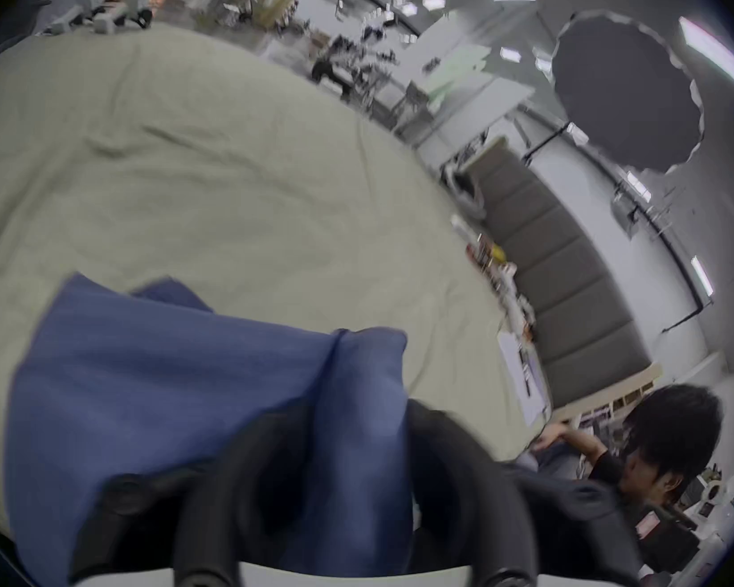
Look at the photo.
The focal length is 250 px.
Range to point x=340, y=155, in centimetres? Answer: 42.8 centimetres
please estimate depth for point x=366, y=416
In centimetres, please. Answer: 9.3 centimetres
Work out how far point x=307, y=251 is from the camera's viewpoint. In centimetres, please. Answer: 23.8 centimetres
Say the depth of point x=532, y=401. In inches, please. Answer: 18.8 inches
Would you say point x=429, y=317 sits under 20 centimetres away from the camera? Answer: no
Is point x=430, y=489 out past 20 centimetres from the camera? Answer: no
